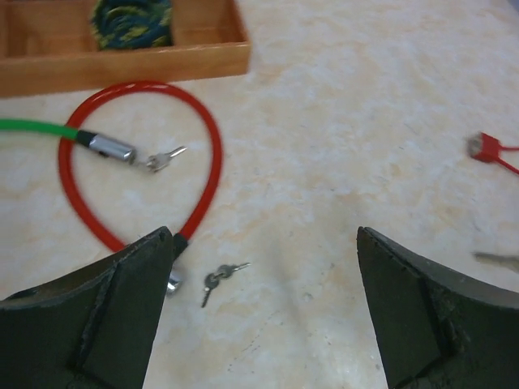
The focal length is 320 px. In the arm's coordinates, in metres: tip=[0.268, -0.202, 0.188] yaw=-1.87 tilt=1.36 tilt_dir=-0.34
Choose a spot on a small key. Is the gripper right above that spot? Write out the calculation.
Small key: pixel (212, 281)
Going straight down, the gripper lands at: (236, 299)
Gap right in the image ≈ -0.025 m
Gap up in the image ≈ 0.015 m
Image right, in the arm's axes = (cos(yaw), sin(yaw)) = (cos(-1.87), sin(-1.87)) = (-0.295, -0.956)
Image up, in the arm's axes = (-sin(yaw), cos(yaw)) = (0.956, -0.295)
Move = gap right × image right + gap up × image up = -0.025 × (-0.295, -0.956) + 0.015 × (0.956, -0.295) = (0.022, 0.019) m
New position = tip + move = (0.268, -0.202) + (0.022, 0.019) = (0.290, -0.183) m
Distance to move = √(0.022² + 0.019²) = 0.029 m
Lined up (within 0.02 m)? 0.029 ≥ 0.02, so no
